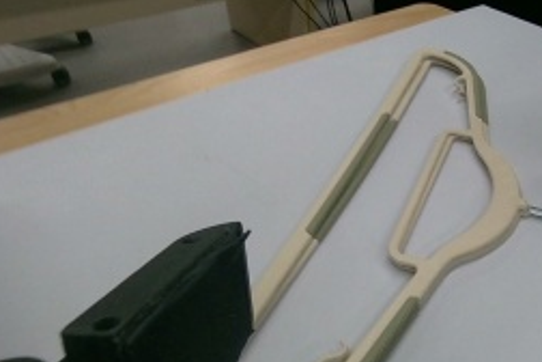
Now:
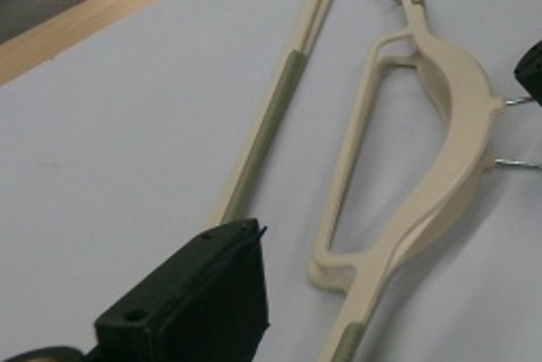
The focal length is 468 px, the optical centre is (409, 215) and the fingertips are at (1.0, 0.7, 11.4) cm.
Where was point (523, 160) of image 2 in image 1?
out of view
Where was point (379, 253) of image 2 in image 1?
[435, 263]
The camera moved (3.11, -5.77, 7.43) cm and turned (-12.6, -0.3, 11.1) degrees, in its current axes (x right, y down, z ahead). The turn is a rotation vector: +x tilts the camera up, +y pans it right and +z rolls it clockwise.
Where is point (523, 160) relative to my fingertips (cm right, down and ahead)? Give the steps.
Same point in image 1: out of view, so can't triangulate
Depth by eye ≈ 23.0 cm
Right of the camera = (x − centre x) × depth / focal length = (523 − 409) × 23.0 / 468 = 5.6 cm
Down from the camera = (y − centre y) × depth / focal length = (160 − 215) × 23.0 / 468 = -2.7 cm
Offset = (right, down, depth) − fingertips = (5.6, -2.7, 23.0) − (1.0, 0.7, 11.4) = (4.6, -3.4, 11.6) cm
Between the fingers? no
